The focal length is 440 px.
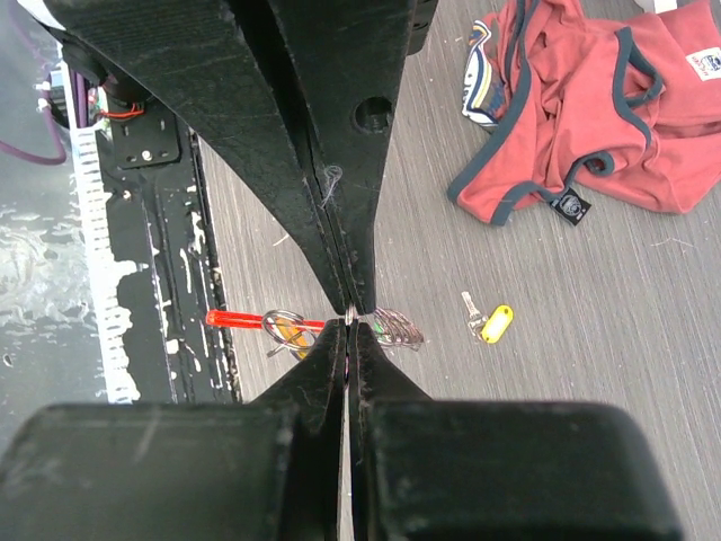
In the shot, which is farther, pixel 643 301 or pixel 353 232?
pixel 643 301

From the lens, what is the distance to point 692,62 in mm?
518

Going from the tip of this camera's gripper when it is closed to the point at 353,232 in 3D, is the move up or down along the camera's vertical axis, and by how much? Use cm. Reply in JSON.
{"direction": "up", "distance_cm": 2.9}

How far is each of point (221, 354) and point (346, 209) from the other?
16.11 inches

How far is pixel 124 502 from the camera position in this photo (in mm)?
30

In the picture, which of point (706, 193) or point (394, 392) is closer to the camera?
point (394, 392)

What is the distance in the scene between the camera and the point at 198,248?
491 mm

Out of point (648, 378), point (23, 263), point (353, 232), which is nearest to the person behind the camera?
point (353, 232)

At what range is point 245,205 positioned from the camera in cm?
50.1

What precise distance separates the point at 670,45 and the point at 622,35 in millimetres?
78

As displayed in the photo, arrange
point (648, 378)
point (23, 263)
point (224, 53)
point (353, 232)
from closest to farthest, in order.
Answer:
point (224, 53) → point (353, 232) → point (23, 263) → point (648, 378)

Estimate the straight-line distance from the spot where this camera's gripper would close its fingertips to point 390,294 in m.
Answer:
0.357

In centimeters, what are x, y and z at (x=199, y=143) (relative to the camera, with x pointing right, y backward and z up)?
(-17.7, -50.6, 15.1)

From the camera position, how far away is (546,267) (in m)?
0.523

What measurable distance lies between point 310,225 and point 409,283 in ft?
1.315

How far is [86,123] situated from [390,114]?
531 mm

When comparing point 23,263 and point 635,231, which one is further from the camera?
point 635,231

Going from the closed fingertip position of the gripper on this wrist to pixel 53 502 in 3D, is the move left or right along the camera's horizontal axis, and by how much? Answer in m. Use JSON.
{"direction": "left", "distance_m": 0.019}

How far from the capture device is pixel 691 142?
0.528 m

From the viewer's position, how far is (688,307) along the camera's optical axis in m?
0.533

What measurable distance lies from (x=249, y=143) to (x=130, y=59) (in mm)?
27

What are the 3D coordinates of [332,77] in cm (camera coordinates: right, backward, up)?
(-0.4, -7.6, 3.4)

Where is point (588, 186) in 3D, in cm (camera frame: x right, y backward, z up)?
(28.5, -53.4, 10.8)

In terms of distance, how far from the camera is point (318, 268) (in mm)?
128

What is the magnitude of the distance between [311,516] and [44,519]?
0.128 feet

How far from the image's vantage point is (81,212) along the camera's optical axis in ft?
1.586

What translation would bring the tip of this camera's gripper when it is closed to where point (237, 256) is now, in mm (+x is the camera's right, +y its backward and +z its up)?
(-129, -344, 39)
